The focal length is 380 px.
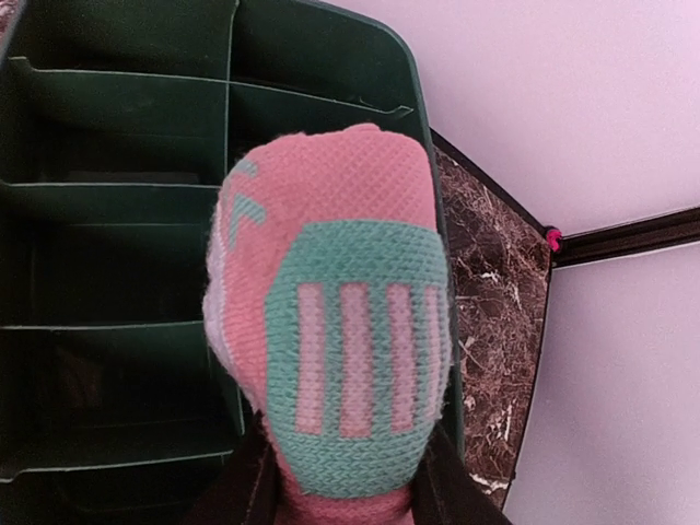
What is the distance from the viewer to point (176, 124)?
19.4 cm

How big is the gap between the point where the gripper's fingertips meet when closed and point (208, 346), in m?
0.15

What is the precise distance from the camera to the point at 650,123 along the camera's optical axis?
0.25 meters

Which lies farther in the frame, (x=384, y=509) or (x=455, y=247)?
(x=455, y=247)

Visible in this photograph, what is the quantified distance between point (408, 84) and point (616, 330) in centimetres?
39.4

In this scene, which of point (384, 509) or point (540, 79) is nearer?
point (384, 509)

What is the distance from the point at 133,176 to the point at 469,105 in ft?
0.97

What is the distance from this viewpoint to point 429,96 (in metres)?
0.33

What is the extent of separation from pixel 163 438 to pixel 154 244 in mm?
110

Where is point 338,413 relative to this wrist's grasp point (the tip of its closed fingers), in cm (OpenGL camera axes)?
(-0.1, 0.7, 2.6)

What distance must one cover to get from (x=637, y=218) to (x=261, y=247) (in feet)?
1.62

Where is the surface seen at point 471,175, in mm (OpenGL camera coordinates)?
(136, 90, -362)

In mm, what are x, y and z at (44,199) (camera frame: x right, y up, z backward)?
(-139, 30, -138)

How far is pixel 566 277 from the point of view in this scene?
473mm

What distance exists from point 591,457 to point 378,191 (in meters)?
0.46

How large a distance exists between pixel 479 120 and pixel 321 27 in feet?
0.68

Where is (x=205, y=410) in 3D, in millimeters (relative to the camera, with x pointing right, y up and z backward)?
(-80, -88, -203)

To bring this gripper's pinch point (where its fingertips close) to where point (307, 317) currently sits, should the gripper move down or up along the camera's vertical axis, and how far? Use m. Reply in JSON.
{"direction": "up", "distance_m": 0.021}

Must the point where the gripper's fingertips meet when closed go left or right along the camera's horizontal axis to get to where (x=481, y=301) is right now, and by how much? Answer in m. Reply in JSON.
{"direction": "right", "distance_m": 0.135}

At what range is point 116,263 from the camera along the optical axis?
190 millimetres

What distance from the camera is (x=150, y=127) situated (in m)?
0.19

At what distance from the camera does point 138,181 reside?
0.671 feet

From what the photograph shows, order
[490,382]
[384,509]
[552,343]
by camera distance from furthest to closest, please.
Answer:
1. [552,343]
2. [490,382]
3. [384,509]

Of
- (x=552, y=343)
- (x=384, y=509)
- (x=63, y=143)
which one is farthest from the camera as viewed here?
(x=552, y=343)

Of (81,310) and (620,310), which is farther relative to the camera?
(620,310)

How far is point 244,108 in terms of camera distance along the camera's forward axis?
19.1 cm

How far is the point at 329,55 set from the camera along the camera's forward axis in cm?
22.0
